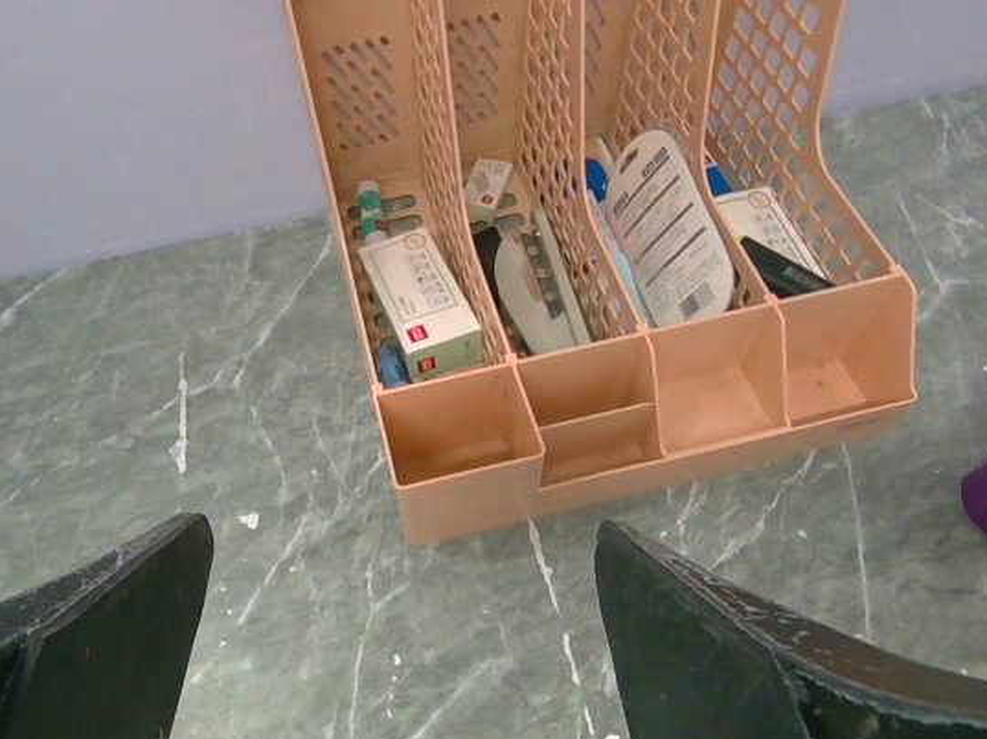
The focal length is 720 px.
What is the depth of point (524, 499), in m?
0.432
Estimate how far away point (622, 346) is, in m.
0.418
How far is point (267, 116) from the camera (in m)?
0.536
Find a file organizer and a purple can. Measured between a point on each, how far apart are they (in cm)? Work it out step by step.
File organizer: at (612, 409), depth ≈ 45.8 cm
Purple can: at (980, 486), depth ≈ 42.9 cm
Gap across the image ≈ 22.0 cm
Depth gap = 45.8 - 42.9 = 2.9 cm
Distance = √(gap across the image² + depth gap²) = √(22.0² + 2.9²) = 22.2 cm
